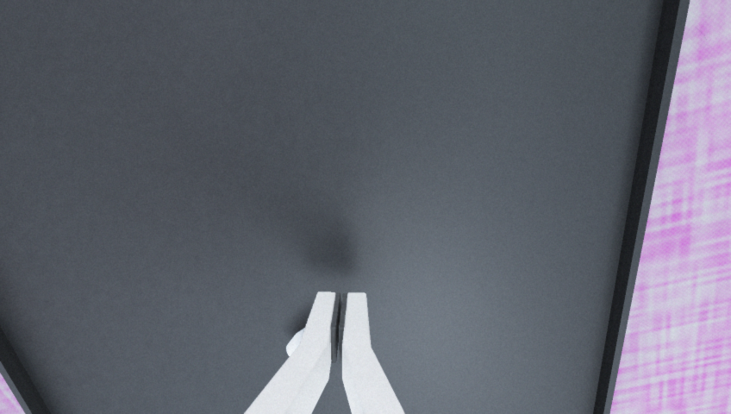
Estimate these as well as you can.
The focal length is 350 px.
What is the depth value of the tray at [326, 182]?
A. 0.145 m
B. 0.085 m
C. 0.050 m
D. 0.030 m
A

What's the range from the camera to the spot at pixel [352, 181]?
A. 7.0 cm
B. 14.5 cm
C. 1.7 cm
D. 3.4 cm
B

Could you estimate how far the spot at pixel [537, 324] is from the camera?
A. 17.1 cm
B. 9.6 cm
A

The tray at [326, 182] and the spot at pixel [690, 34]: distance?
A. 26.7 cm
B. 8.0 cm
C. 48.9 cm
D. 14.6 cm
D

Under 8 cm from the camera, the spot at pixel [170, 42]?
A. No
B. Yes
A

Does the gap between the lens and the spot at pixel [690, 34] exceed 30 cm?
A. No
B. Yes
A

